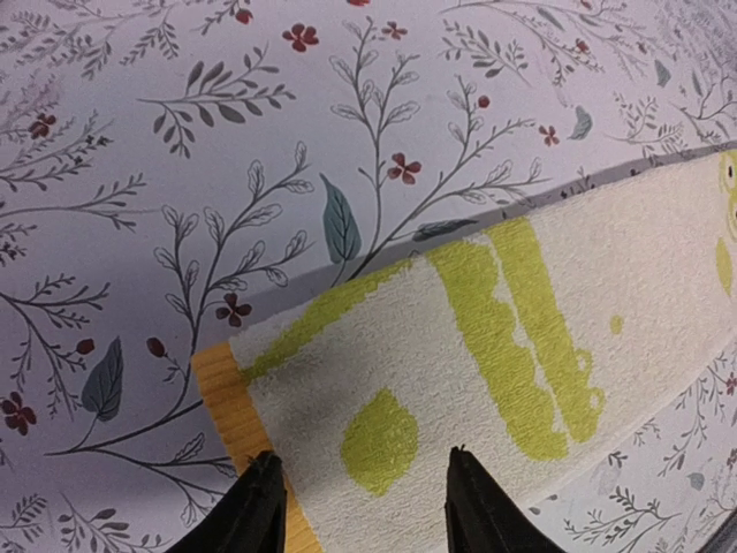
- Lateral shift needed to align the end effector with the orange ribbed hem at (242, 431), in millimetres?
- 43 mm left or so.
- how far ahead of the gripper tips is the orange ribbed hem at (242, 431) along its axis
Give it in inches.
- That'd be 1.0 in.
